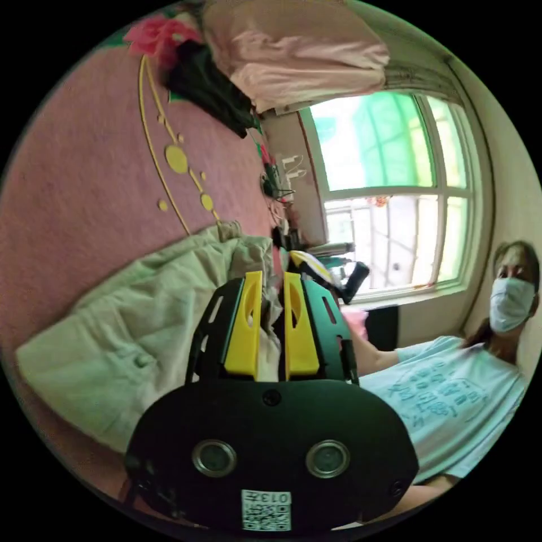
How far would I have to move to get from the surface at <390, 301> to the surface at <257, 228> in a straight line? Measure in cm. Tell me briefly.
=> About 141 cm.
From the camera, how far is the surface at <184, 170>? Measure in cm. Tell me briefly.
=> 21 cm or so.
how far between the surface at <184, 170> and the surface at <297, 138>
Measure in cm. Tell me briefly.
=> 97 cm or so.
Which is at a greater distance from the camera, the surface at <136, 247> or the surface at <236, 155>? Tell me briefly.
=> The surface at <236, 155> sits farther back.
Where along the depth axis is the surface at <390, 301>, counting from the camera? Measure in cm. Tell me briefly.
=> Approximately 124 cm.
